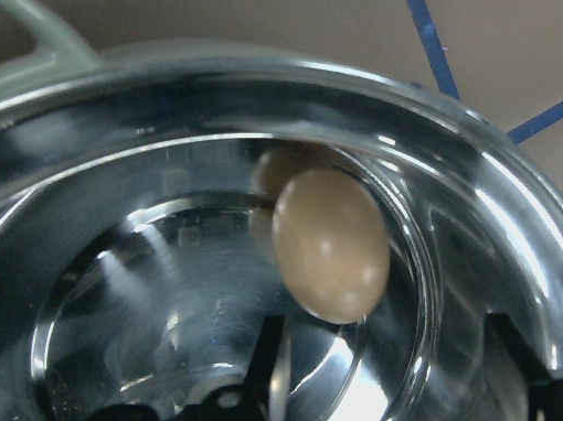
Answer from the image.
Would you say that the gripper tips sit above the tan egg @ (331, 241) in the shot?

no

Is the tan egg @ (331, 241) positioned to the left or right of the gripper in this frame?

left

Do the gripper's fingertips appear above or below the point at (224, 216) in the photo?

below

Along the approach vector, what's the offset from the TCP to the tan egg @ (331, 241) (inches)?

0.9

